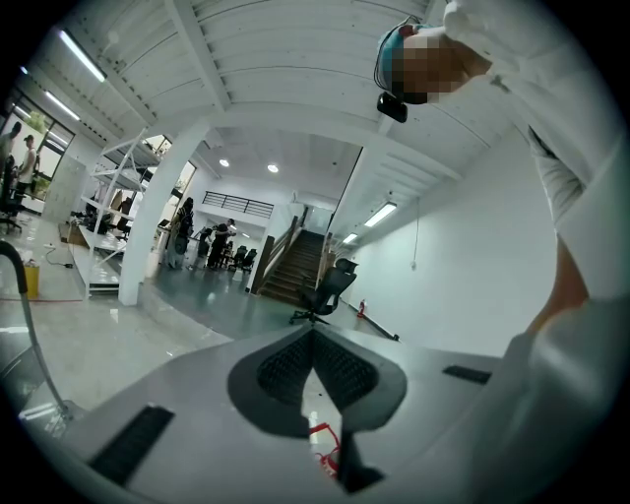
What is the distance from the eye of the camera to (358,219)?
392.7 centimetres

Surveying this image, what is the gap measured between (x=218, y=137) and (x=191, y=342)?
6548 millimetres

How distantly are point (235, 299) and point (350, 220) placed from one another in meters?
3.421

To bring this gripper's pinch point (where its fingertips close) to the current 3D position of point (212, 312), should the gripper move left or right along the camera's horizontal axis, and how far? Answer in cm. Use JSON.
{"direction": "left", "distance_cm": 118.3}

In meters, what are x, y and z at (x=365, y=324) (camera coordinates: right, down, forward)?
(1.055, 1.490, 2.845)

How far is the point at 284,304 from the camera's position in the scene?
2833 millimetres

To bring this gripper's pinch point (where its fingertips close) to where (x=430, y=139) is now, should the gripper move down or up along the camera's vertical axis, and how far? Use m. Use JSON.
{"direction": "up", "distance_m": 1.377}

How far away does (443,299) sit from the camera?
55.23 inches

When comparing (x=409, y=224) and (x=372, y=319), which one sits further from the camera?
(x=372, y=319)

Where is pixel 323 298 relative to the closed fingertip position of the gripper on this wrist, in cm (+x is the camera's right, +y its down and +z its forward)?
(9.8, 54.0, 176.9)

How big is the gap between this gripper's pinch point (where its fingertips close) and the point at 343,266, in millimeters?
1775

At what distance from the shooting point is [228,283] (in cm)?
299.6

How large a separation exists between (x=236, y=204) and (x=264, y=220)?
1530 millimetres

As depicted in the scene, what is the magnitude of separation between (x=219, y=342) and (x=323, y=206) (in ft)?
21.621

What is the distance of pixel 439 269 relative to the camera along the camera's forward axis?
5.217 feet

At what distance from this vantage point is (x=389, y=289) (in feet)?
8.825

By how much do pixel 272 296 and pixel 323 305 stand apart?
5.090 ft

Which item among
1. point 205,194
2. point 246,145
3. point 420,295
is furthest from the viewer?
point 205,194

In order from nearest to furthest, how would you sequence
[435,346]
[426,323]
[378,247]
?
[435,346] → [426,323] → [378,247]

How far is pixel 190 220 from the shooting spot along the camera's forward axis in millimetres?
2470

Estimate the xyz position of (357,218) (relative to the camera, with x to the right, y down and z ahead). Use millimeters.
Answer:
(1163, -963, 3910)

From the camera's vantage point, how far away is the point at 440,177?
5.504 feet

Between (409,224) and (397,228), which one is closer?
(409,224)

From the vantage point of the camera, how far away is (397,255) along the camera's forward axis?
272.6 centimetres

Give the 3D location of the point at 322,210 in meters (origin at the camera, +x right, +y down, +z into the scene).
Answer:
(0.341, -2.048, 6.879)

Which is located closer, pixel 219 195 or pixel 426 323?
pixel 426 323

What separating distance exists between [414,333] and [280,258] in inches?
139.56
